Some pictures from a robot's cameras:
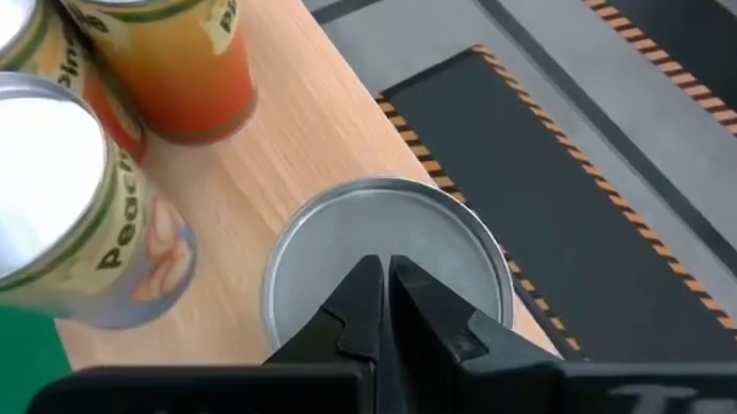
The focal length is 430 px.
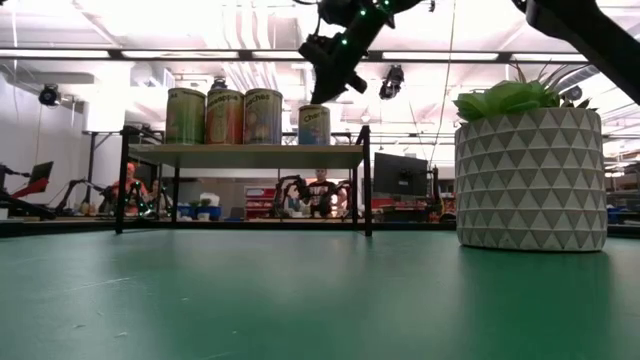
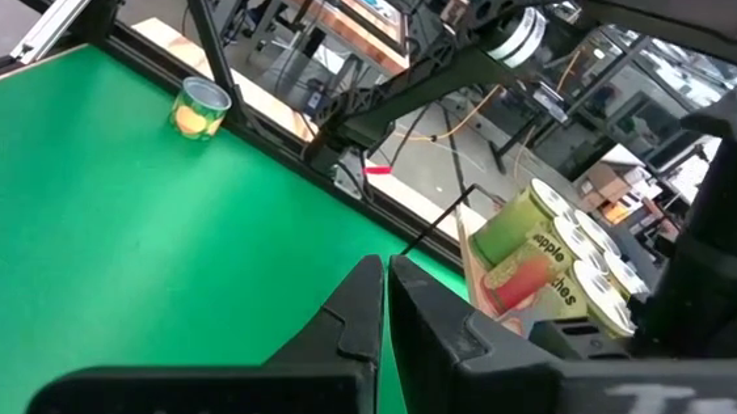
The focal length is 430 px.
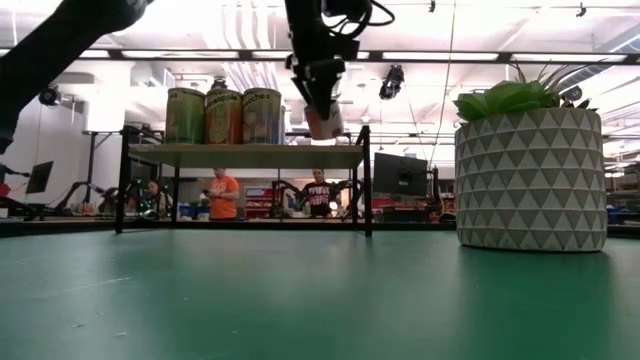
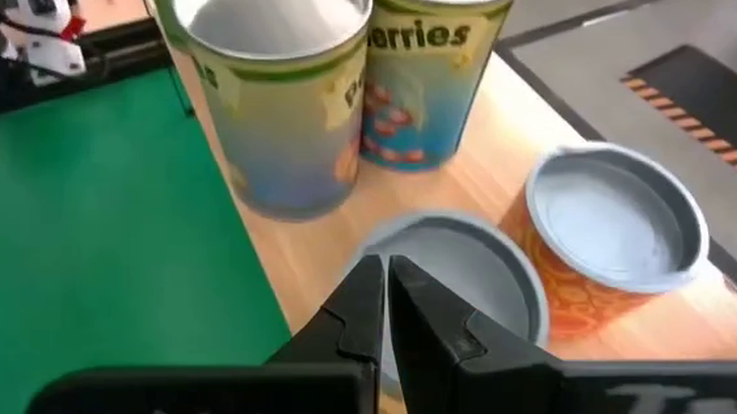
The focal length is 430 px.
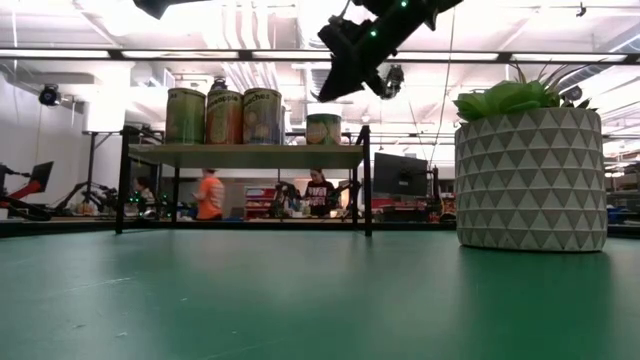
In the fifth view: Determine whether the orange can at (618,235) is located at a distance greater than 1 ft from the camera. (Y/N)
N

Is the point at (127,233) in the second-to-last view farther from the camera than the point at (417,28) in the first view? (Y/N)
N

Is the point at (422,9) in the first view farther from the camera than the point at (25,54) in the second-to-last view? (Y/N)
Y

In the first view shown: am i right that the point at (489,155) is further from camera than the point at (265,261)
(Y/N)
Y

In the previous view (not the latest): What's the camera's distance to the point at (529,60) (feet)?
6.0 ft

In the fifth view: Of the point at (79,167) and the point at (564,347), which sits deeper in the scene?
The point at (79,167)

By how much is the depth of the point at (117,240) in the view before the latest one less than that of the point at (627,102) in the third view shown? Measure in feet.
13.2 ft

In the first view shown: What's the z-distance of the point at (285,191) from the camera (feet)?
0.7 ft

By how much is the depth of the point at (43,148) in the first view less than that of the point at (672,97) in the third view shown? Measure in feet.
13.6 ft

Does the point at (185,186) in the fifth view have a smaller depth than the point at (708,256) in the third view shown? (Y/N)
N

